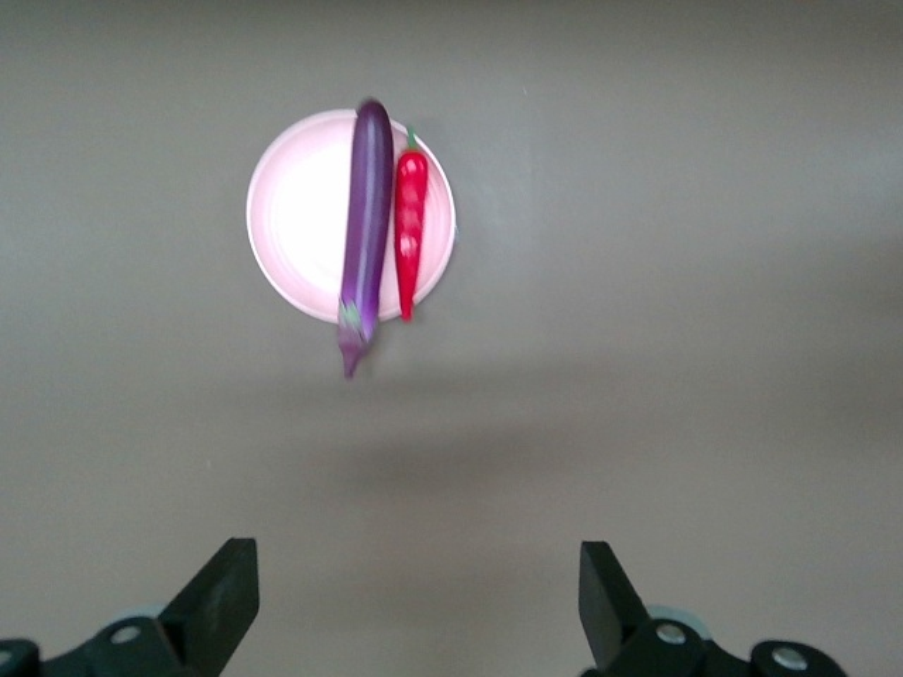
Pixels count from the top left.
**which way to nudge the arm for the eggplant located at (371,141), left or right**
Left.

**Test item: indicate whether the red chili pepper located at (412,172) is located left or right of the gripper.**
Left.

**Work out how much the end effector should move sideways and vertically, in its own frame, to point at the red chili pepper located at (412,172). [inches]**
Left 1.2 inches, up 7.5 inches.

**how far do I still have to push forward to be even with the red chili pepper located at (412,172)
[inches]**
Roughly 14.1 inches.

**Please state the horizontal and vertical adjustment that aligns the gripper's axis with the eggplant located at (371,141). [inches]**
Left 2.5 inches, up 8.2 inches.

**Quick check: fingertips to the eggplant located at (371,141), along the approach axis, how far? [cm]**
Roughly 32.4 centimeters.

